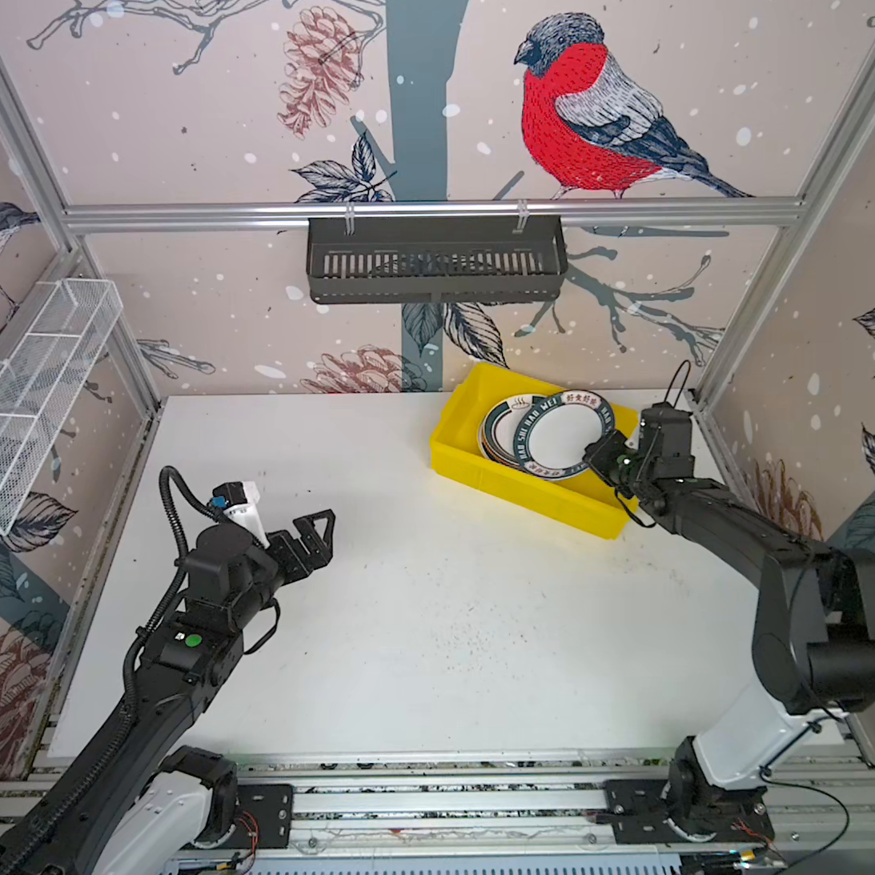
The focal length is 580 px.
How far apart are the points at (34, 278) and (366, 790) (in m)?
0.913
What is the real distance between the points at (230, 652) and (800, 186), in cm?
109.7
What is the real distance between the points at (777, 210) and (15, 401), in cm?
120.6
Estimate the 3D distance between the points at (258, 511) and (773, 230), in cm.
97.9
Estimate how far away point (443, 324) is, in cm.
117.1
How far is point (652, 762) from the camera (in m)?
0.807
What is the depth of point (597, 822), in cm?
73.1
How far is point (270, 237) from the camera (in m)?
1.027
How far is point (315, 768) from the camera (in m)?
0.809
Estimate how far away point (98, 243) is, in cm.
102.1
